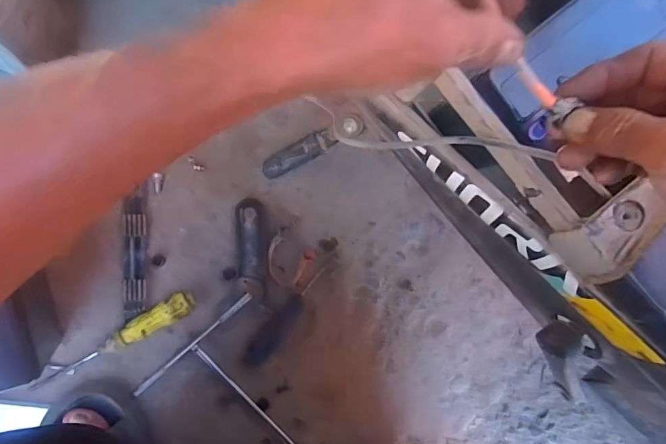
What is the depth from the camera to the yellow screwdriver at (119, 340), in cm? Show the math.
Edges: (30, 389), (193, 295)
Actual size across the line of sight ≈ 21.4 cm
Size in pixels = sqrt((193 - 30)^2 + (389 - 295)^2) = 188 px
Focal length ≈ 420 px
Distance from the camera = focal length * actual size / size in pixels = 420 * 21.4 / 188 = 47.8 cm
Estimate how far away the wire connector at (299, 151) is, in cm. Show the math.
Edges: (262, 173), (334, 134)
Actual size across the line of sight ≈ 10.0 cm
Size in pixels = sqrt((334 - 262)^2 + (173 - 134)^2) = 82 px
Distance from the camera = focal length * actual size / size in pixels = 420 * 10.0 / 82 = 51.2 cm
